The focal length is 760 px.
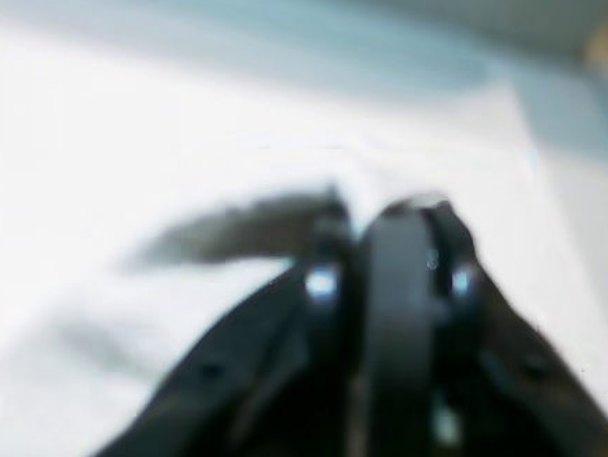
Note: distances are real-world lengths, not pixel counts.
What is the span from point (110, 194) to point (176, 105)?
0.088 m

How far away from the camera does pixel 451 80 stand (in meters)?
0.610

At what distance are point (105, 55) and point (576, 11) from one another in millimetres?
380

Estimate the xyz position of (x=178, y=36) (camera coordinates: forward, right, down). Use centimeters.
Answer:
(52.7, -8.1, -12.5)

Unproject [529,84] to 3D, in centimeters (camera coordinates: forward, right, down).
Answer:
(65.3, 19.6, -12.3)

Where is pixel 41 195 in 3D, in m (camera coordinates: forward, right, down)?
(0.406, -0.133, -0.015)

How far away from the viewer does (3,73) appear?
45.4 centimetres

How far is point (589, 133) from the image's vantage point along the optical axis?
635 mm

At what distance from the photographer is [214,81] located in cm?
50.9

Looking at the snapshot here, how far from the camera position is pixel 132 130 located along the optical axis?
0.458 m

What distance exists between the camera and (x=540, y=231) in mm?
529

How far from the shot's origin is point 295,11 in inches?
23.29

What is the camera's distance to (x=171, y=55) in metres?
0.512

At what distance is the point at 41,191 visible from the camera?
1.338 ft
